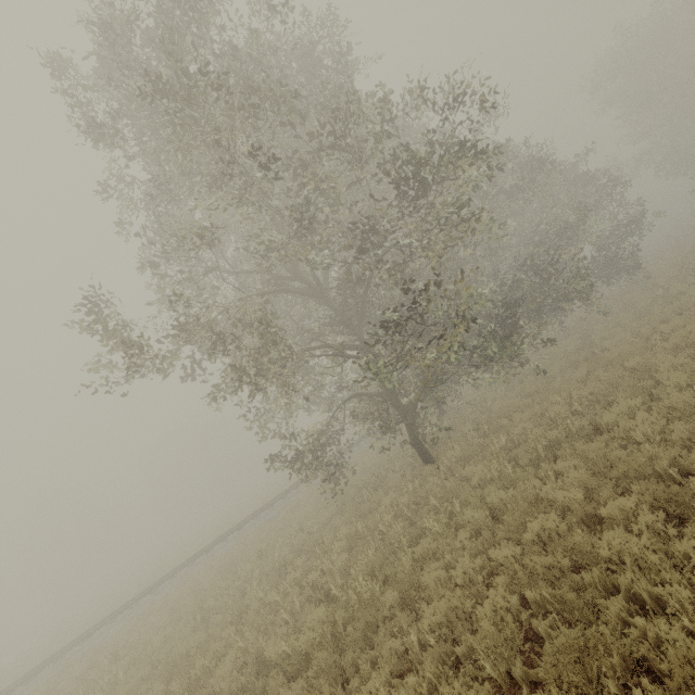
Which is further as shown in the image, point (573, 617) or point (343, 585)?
point (343, 585)

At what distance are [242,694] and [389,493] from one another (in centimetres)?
654

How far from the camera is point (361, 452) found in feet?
78.0

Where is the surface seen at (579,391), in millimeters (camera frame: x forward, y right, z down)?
(10562, 7047, 1337)

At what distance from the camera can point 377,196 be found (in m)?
16.9

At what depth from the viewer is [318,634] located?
259 inches

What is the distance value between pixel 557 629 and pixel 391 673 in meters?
2.79

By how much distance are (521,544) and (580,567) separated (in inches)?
47.6

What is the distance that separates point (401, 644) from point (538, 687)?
2178 millimetres

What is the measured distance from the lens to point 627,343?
13.0 metres

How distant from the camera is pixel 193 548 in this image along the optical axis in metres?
28.1

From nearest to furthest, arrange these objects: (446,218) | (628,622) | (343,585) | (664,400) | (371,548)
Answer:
(628,622) → (664,400) → (343,585) → (371,548) → (446,218)

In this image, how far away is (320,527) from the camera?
14344 mm

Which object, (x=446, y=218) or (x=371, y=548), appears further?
(x=446, y=218)

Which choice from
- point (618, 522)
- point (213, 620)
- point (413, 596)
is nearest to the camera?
point (618, 522)

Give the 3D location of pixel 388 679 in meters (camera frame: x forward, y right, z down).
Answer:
(5.27, 0.62, 5.03)

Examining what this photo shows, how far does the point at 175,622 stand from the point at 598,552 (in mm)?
15464

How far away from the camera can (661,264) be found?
24.0 metres

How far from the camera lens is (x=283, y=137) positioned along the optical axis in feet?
39.5

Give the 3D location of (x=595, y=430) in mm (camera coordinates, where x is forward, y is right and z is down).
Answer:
(8992, 6421, 2150)

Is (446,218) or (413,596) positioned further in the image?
(446,218)

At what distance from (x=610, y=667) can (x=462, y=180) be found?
891 cm
